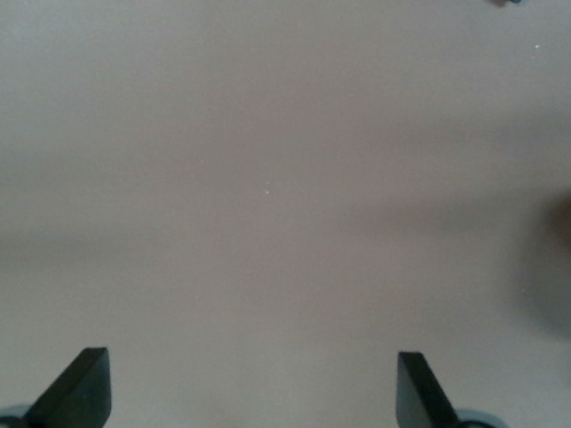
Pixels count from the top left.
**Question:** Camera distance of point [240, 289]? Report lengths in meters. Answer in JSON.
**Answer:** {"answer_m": 0.579}

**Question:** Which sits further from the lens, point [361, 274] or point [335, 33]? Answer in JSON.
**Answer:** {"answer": "point [361, 274]"}

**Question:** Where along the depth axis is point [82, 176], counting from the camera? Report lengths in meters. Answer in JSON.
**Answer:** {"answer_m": 0.532}

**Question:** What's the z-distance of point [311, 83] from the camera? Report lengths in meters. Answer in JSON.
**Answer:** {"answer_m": 0.494}

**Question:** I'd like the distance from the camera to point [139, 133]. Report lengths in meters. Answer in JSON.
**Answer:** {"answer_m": 0.514}

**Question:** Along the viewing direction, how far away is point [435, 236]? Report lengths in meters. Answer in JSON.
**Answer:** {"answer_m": 0.552}

